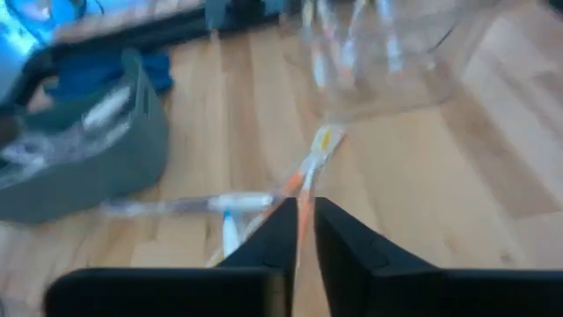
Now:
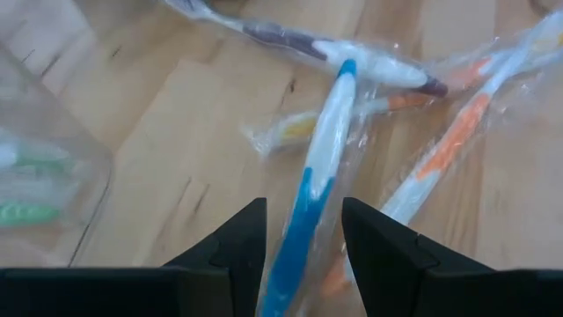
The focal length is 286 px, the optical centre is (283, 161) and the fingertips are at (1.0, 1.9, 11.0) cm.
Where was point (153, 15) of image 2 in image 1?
[103, 226]
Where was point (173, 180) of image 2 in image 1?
out of view
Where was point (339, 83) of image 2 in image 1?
[225, 225]
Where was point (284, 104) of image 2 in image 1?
[208, 247]
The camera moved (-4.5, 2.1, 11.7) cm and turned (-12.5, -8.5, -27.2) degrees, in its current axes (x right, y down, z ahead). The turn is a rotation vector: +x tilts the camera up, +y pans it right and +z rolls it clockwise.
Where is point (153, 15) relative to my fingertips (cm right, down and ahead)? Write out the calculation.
Same point in image 1: (103, 226)
Lens distortion: small
Corrected for the turn = (103, 226) rotated by (12.5, 8.5, 27.2) degrees = (161, 89)
Parallax in y = 89 - 15 = 74 px
Pixels from centre = 89 - 161 = -72 px
Depth = (focal length * move down - pixels from centre * move ahead) / parallax = (286 * 2.1 - (-72) * 11.7) / 74 = (600.6 - (-842.4)) / 74 = 1443 / 74 = 19.5 cm
Right of the camera: about -9.0 cm
Down from the camera: about -10.1 cm
Offset = (right, down, depth) - fingertips = (-9.0, -10.1, 19.5) - (1.0, 1.9, 11.0) = (-10.0, -12.0, 8.5) cm
Is that point where the fingertips would close? no
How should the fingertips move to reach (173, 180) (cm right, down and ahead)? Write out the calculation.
Same point in image 1: out of view, so can't triangulate
Estimated depth: about 13.9 cm
Right of the camera = (x - centre x) * depth / focal length = (173 - 283) * 13.9 / 286 = -5.3 cm
Down from the camera = (y - centre y) * depth / focal length = (180 - 161) * 13.9 / 286 = 0.9 cm
Offset = (right, down, depth) - fingertips = (-5.3, 0.9, 13.9) - (1.0, 1.9, 11.0) = (-6.3, -1.0, 2.9) cm
Is that point where the fingertips would close? no
